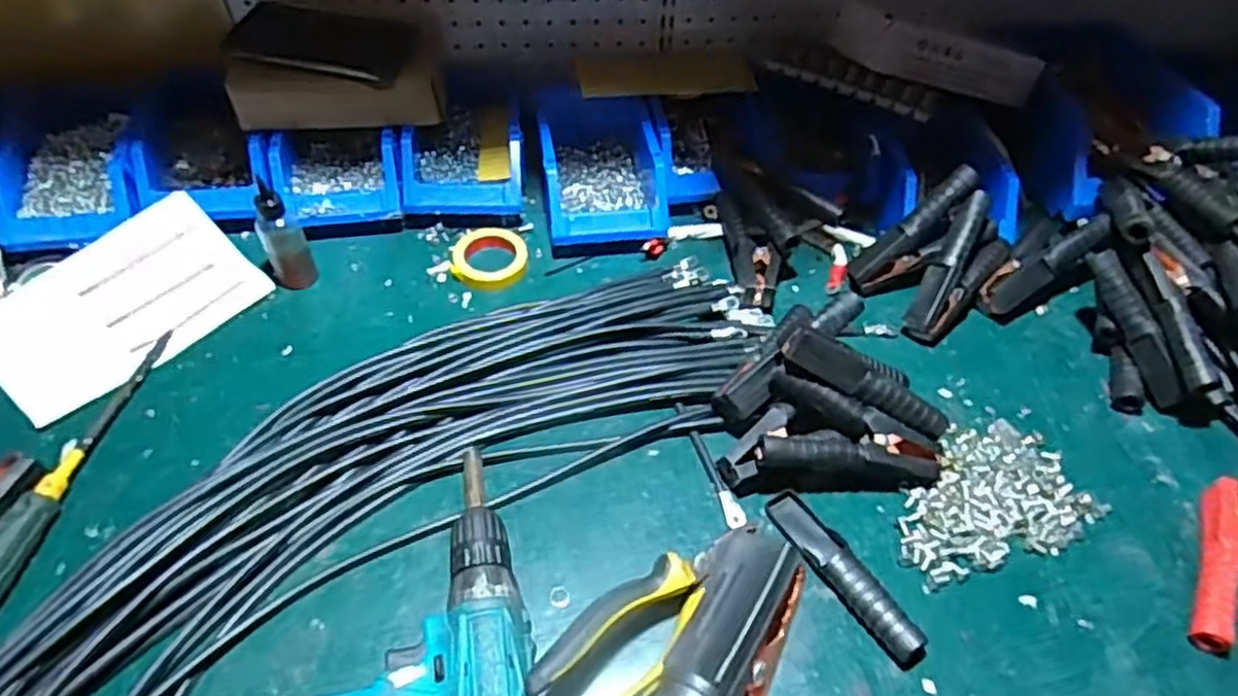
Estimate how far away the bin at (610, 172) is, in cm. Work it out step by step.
Endpoints: (572, 88), (572, 255)
True span ≈ 16.9 cm
Span in the image = 255 - 88 = 167 px
Focal length ≈ 770 px
Depth = focal length × true span / span in the image = 770 × 16.9 / 167 = 77.9 cm
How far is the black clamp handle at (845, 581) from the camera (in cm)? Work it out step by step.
Endpoints: (777, 495), (919, 663)
True span ≈ 15.3 cm
Span in the image = √((919 - 777)² + (663 - 495)²) = 220 px
Depth = focal length × true span / span in the image = 770 × 15.3 / 220 = 53.5 cm
